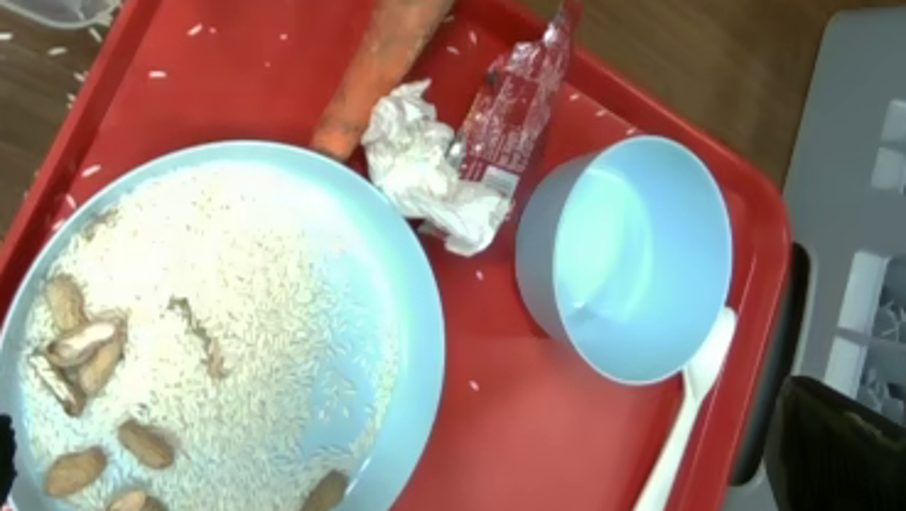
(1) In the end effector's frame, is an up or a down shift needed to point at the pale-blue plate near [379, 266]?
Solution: down
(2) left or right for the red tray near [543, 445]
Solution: right
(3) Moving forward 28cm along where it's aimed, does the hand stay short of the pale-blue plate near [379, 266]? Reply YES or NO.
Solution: NO
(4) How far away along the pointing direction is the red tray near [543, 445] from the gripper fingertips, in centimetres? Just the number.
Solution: 22.6
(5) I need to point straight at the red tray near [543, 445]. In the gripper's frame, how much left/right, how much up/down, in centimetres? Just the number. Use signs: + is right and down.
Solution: [7.9, 24.9]
